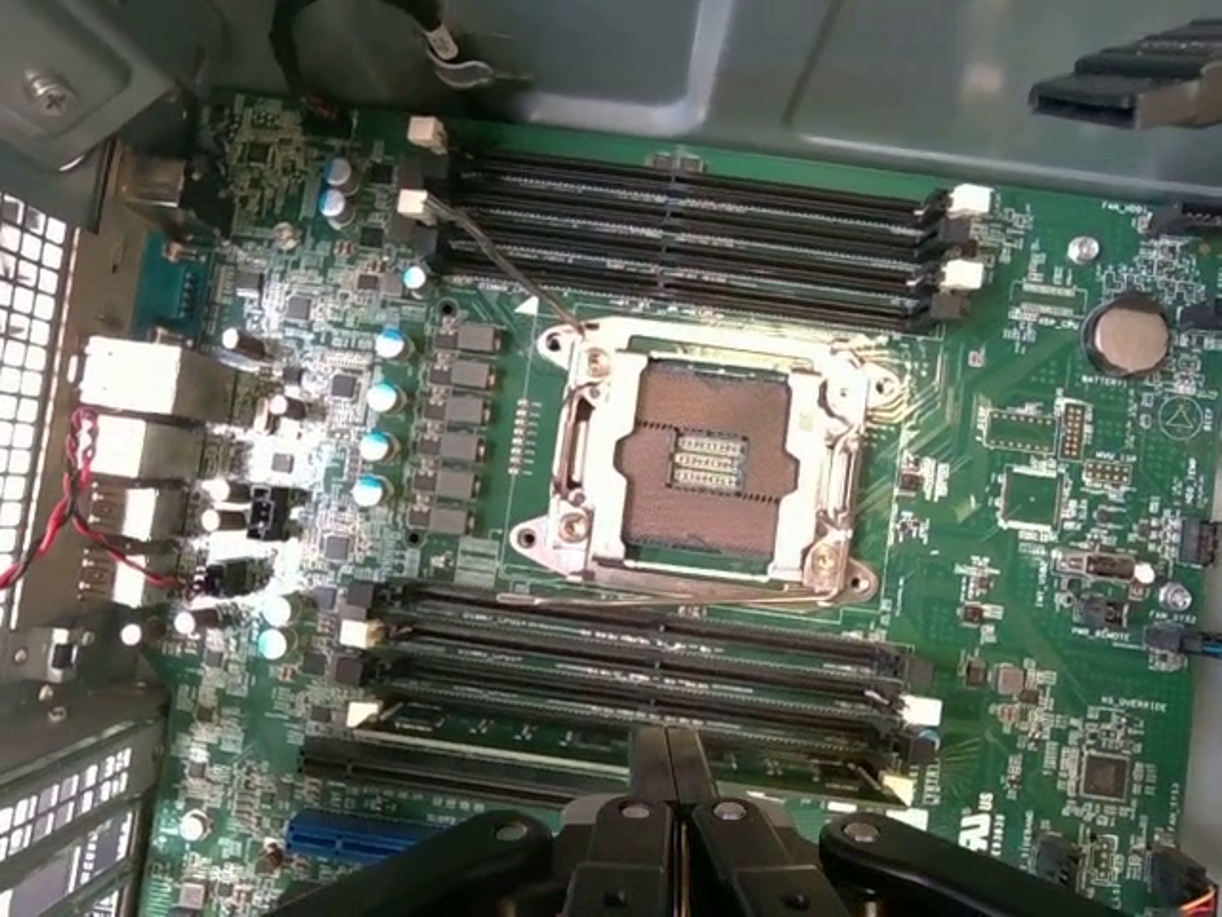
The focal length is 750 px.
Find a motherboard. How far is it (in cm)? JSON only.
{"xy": [821, 463], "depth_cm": 20.9}
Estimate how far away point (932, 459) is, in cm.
21.2
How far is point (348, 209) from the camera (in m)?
0.214
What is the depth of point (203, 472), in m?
0.216
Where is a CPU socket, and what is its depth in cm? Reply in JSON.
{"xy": [711, 440], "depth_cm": 21.3}
